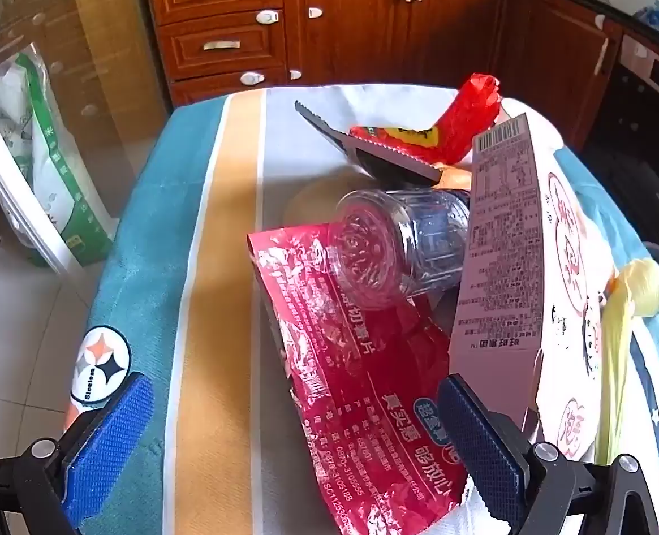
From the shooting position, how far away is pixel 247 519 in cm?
15.3

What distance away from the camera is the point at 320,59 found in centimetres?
104.1

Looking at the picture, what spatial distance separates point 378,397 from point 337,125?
0.319m

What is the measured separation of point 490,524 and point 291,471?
127 millimetres

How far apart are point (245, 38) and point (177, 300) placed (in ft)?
3.498

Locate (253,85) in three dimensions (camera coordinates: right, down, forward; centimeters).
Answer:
(-25.3, -64.4, 108.7)

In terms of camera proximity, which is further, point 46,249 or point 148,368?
point 46,249

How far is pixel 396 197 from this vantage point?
0.185m

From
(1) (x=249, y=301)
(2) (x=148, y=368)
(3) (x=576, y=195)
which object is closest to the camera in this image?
(2) (x=148, y=368)

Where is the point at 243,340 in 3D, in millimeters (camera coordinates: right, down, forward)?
(-57, 49, 223)

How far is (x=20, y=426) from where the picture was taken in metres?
0.552

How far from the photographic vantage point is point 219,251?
26.9 centimetres

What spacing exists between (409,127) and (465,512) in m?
0.400

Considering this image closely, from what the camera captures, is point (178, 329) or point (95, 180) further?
point (95, 180)

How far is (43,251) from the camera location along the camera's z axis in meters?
0.468

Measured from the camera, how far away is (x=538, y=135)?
18.1cm

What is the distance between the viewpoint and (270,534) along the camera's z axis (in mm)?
148

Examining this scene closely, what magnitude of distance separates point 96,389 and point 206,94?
1180mm

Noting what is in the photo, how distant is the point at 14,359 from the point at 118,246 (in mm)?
855

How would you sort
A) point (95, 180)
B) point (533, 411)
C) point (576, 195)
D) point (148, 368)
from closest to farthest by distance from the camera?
point (533, 411)
point (148, 368)
point (576, 195)
point (95, 180)

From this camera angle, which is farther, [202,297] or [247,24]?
[247,24]

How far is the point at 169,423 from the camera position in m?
0.184

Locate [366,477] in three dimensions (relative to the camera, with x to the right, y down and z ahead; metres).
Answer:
(0.022, 0.110, 0.160)
